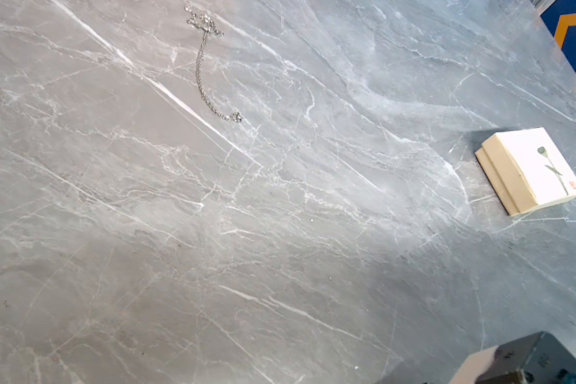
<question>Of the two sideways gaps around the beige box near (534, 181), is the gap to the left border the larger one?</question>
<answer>yes</answer>
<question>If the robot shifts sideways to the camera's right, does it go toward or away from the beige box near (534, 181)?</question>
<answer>toward</answer>
